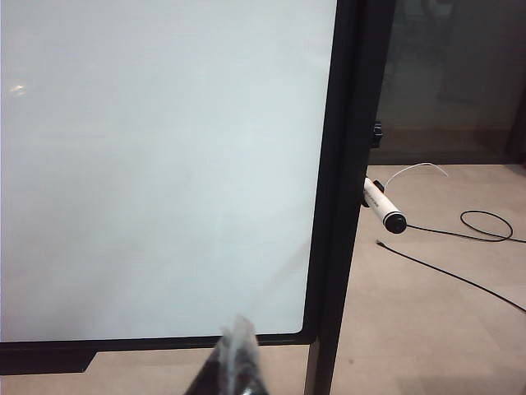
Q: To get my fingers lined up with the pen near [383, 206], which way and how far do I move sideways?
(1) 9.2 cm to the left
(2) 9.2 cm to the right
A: 2
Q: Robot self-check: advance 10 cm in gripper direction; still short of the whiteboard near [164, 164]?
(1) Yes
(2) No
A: 1
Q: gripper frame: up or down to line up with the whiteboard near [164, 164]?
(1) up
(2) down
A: 2
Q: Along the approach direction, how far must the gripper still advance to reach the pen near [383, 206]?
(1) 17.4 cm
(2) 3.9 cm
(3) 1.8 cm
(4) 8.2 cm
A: 1
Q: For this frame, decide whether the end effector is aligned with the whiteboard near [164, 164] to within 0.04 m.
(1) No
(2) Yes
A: 1
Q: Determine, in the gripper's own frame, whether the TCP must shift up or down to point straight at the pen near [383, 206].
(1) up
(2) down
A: 2
